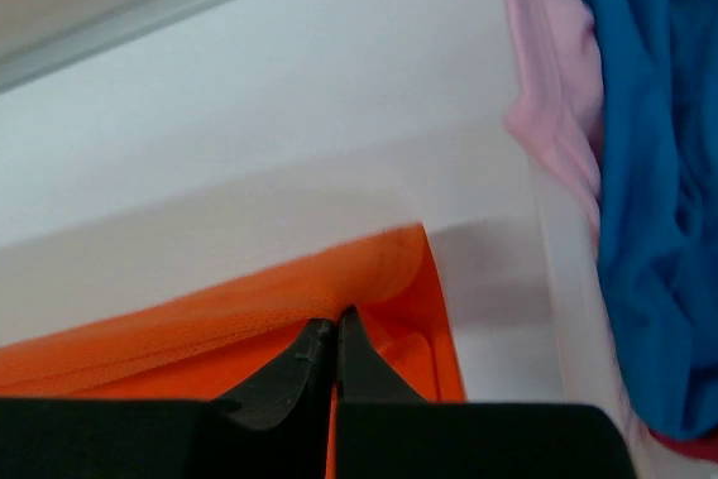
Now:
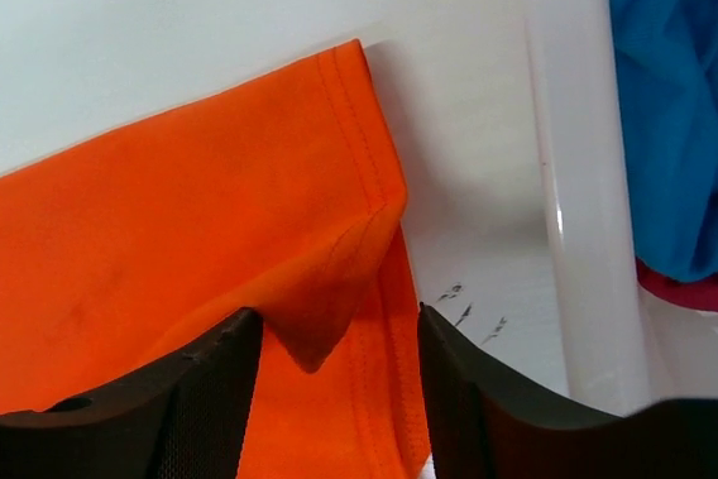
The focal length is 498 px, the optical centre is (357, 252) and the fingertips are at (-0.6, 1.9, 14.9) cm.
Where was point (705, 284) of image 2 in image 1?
[695, 443]
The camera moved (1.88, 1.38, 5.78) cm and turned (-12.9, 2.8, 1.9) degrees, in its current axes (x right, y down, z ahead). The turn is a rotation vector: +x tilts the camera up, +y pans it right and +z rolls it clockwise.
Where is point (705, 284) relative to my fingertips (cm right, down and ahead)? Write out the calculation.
Match in image 1: (695, 443)
Lens distortion: small
Without the rotation = (695, 443) rotated by (12.9, -2.8, -1.9) degrees = (648, 309)
Shift in x = 648 - 705 = -57 px
Pixels from centre = 648 - 357 = 291 px
Depth = (focal length · move right - pixels from centre · move ahead) / shift = (498 · 1.88 - 291 · 5.78) / (-57) = (936.24 - 1681.98) / (-57) = -745.74 / (-57) = 13.1 cm
Right of the camera ≈ 9.3 cm
Down from the camera ≈ 0.9 cm
From the fingertips = (right, down, depth) - fingertips = (9.3, 0.9, 13.1) - (-0.6, 1.9, 14.9) = (9.9, -1.0, -1.8) cm
Between the fingers? no
